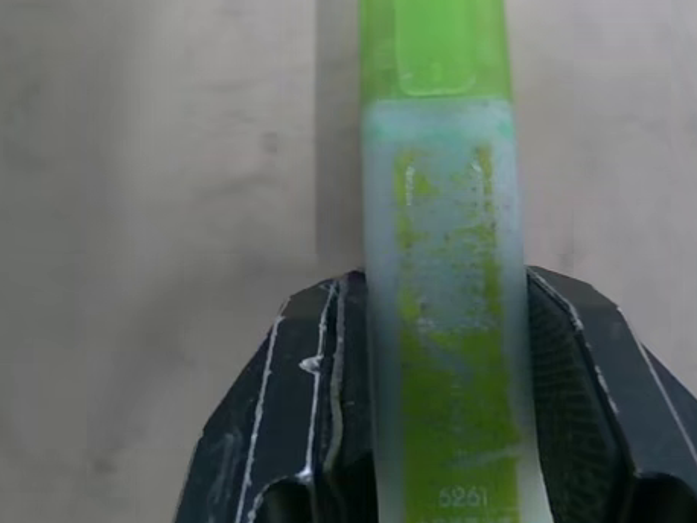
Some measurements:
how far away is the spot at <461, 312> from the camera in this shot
approx. 8.6 cm
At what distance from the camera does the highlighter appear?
approx. 8.7 cm
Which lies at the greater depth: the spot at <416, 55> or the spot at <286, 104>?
the spot at <286, 104>
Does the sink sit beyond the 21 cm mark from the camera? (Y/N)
sink not visible
